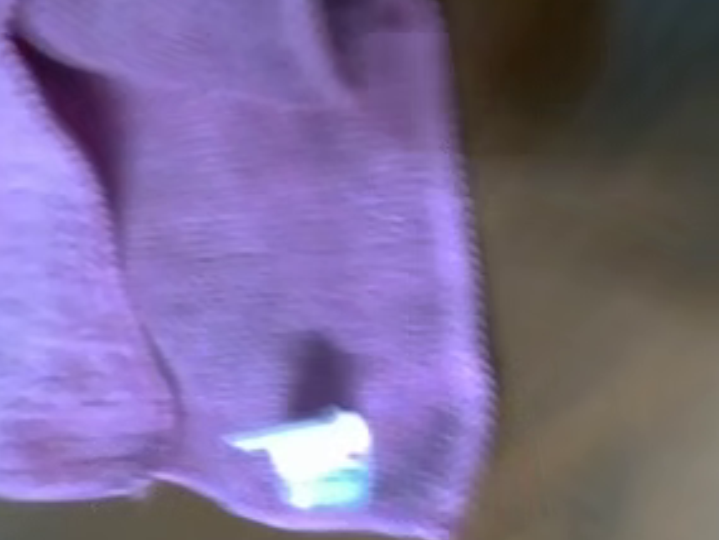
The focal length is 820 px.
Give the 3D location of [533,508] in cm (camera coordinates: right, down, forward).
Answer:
(3.4, 4.7, 15.6)

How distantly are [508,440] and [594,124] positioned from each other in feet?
0.21

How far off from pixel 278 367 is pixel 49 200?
0.221ft

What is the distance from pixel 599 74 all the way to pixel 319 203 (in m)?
0.06

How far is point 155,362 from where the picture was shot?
214 mm

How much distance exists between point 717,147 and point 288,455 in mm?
114

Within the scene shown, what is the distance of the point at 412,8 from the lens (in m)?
0.15

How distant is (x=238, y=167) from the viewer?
17.9 centimetres

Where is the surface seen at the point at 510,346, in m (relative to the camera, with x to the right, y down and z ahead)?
(0.029, 0.014, 0.152)

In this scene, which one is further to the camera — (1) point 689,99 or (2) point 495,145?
(2) point 495,145

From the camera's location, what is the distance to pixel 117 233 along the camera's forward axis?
0.21 metres

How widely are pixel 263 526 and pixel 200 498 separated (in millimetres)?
24

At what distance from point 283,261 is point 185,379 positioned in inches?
1.94

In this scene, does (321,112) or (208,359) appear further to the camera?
(208,359)

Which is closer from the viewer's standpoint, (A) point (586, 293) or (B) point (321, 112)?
(A) point (586, 293)

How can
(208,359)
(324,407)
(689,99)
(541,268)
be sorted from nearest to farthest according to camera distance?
1. (689,99)
2. (541,268)
3. (324,407)
4. (208,359)

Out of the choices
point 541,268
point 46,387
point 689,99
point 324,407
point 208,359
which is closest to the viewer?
point 689,99

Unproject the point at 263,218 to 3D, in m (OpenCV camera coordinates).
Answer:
(-0.019, -0.010, 0.179)

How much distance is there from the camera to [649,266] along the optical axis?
0.426 feet

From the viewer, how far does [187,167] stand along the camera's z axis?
18.8cm

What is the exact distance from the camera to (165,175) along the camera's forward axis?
19.3cm

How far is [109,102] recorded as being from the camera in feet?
0.65

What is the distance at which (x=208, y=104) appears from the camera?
18.0 cm
